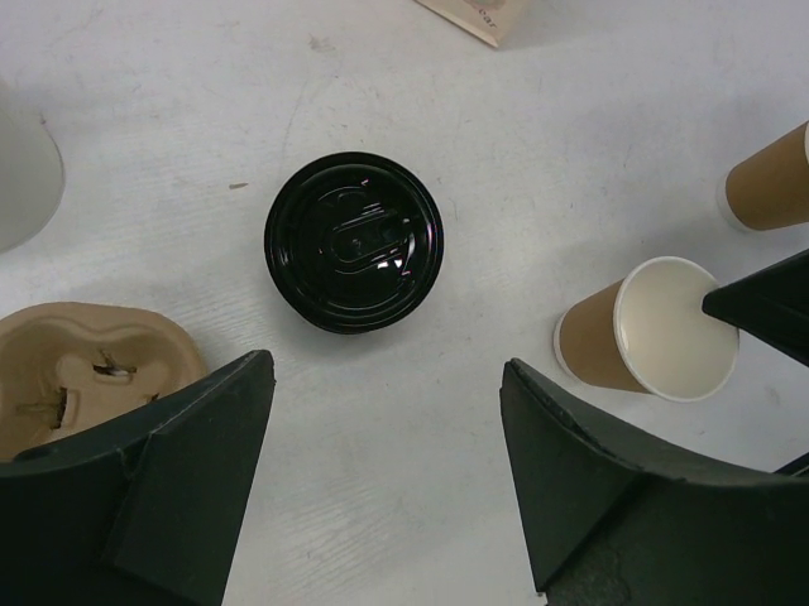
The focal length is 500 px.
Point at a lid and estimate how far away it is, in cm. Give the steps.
Location: (355, 234)
Edges: (291, 178), (417, 304)
Size in the image = sqrt((417 - 291)**2 + (304 - 178)**2) = 178 px
Actual size ~ 8.8 cm
Depth = focal length * actual size / size in the image = 500 * 8.8 / 178 = 24.7 cm
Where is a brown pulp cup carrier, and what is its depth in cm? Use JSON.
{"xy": [82, 365], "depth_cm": 26.9}
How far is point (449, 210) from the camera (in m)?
0.377
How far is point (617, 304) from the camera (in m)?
0.292
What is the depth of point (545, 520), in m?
0.100
